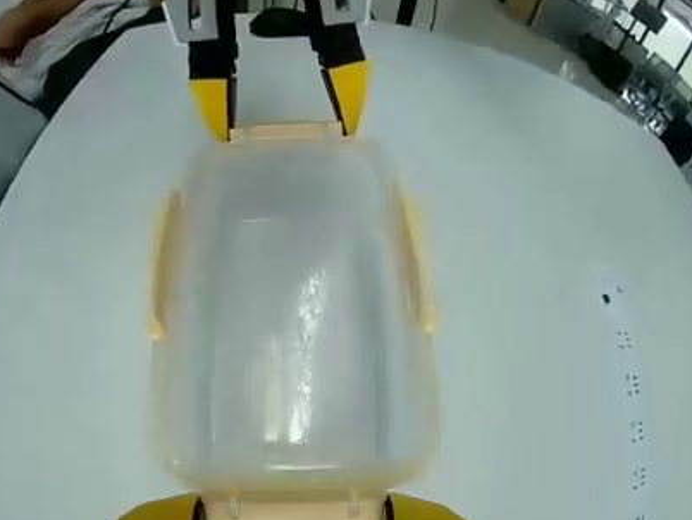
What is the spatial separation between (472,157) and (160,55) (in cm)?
40.5

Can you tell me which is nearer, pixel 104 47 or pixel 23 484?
pixel 23 484

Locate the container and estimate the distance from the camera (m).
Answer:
(291,312), 0.200 m

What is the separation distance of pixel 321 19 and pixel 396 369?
0.627 feet

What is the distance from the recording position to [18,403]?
0.154m

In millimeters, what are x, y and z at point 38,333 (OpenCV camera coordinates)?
(-214, 43, 183)

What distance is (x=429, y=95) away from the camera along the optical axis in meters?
0.396

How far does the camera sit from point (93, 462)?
15.1 cm

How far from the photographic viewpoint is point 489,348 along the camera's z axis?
237 mm

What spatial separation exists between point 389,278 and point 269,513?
157mm

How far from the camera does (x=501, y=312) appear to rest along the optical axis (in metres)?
0.255

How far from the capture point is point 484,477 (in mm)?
190

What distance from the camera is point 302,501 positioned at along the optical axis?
3.88 inches

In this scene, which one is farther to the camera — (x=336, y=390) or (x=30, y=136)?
(x=30, y=136)

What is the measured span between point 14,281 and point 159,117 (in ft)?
0.685

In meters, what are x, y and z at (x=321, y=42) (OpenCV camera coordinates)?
(-0.008, -0.111, 0.159)

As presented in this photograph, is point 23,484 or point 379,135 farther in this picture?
point 379,135

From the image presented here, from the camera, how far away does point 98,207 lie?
0.806 feet
